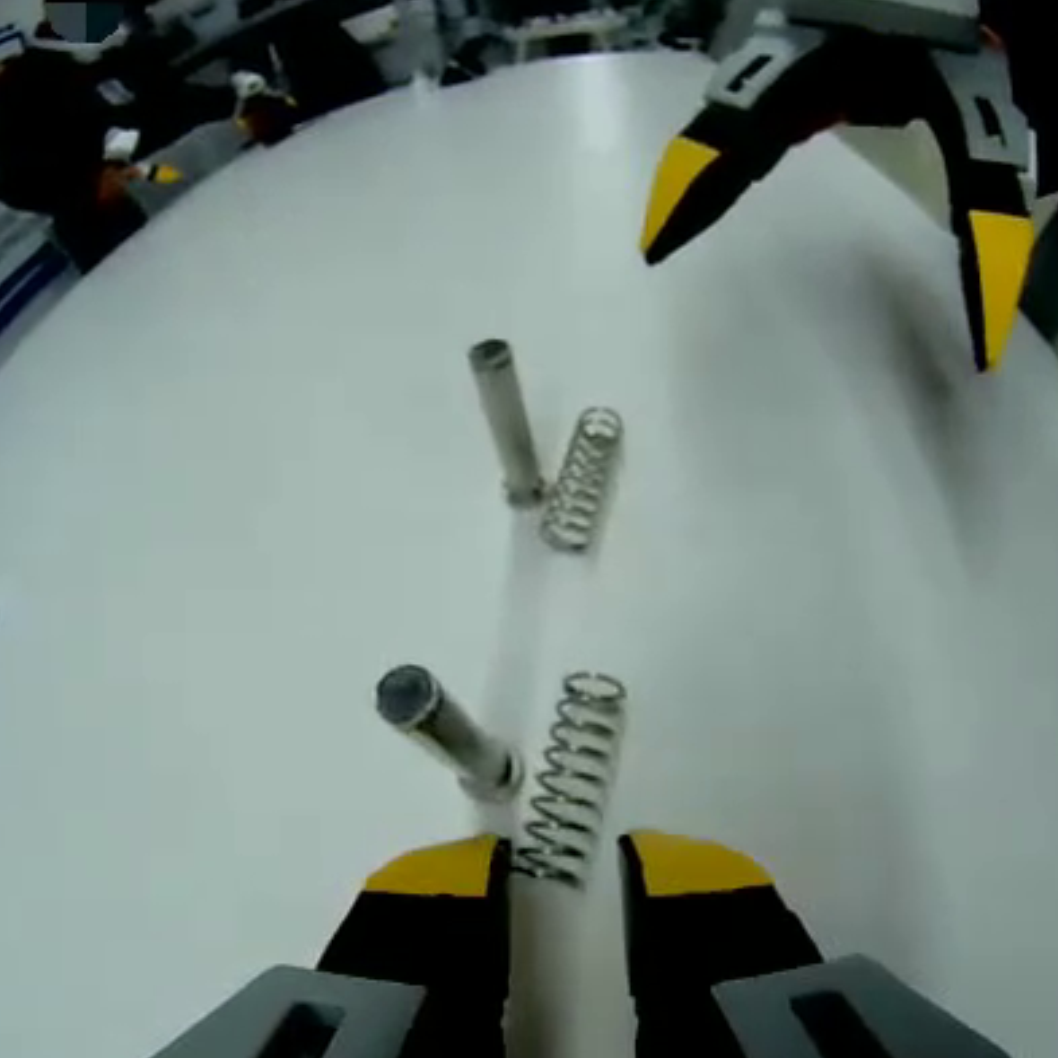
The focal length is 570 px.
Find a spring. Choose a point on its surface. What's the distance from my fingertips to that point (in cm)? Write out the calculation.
Where the fingertips would meet: at (567, 836), depth ≈ 11.6 cm
Spring: at (558, 830), depth ≈ 12.9 cm
Ahead = object depth - fingertip depth = 12.9 - 11.6 = 1.3 cm
Right of the fingertips ≈ -0.2 cm
Down from the fingertips ≈ 0.5 cm
Straight-line distance = √(ahead² + right² + down²) = √(1.3² + (-0.2)² + 0.5²) = 1.4 cm
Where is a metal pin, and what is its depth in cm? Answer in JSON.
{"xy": [494, 359], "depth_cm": 14.0}
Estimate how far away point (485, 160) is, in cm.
43.5
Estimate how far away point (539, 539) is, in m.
0.178
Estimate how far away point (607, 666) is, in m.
0.151
